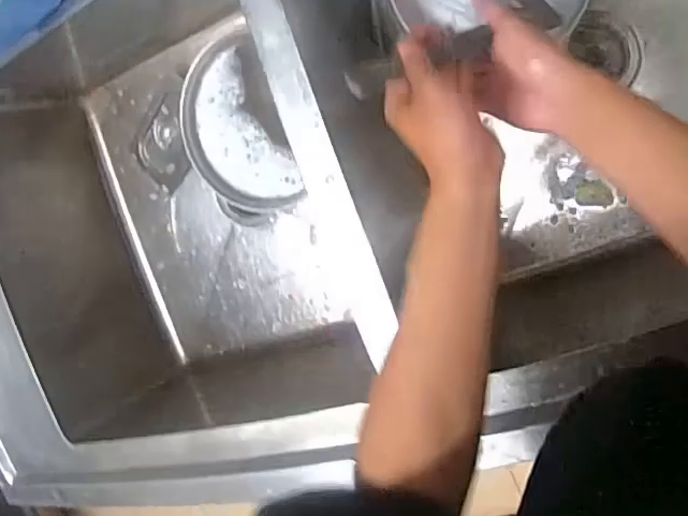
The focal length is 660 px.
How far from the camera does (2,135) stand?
0.941 m

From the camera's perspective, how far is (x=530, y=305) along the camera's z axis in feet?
2.345

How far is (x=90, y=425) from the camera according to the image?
1.022m

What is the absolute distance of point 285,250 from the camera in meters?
0.994

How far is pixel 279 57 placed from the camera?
594mm

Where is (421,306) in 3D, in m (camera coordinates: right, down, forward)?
(0.051, 0.032, 0.430)

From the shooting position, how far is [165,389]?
108.4cm

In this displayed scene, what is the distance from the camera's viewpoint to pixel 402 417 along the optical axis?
0.416 meters

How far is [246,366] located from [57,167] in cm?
45.4

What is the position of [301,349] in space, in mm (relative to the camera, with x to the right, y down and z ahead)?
(-68, 148, 1055)

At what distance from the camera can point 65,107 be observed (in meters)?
1.033

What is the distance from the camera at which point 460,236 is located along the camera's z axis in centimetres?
43.0

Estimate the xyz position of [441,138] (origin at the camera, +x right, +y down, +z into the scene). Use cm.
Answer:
(6.5, -8.0, 43.7)
